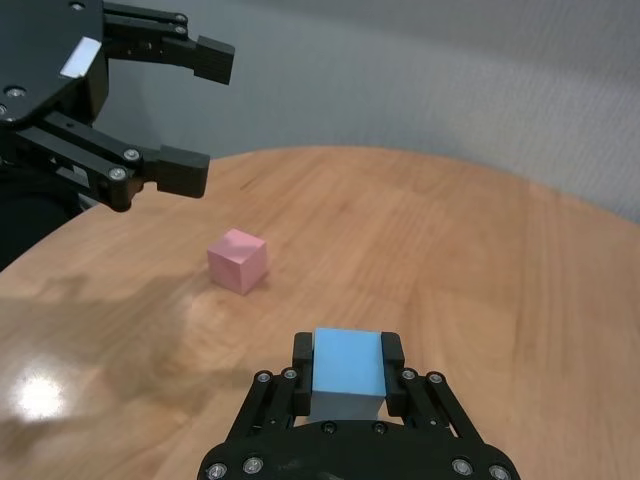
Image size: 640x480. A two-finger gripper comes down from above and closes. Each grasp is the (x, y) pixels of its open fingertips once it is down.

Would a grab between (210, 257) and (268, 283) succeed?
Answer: Yes

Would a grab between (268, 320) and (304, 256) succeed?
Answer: No

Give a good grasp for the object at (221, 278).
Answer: [[190, 269], [269, 292]]

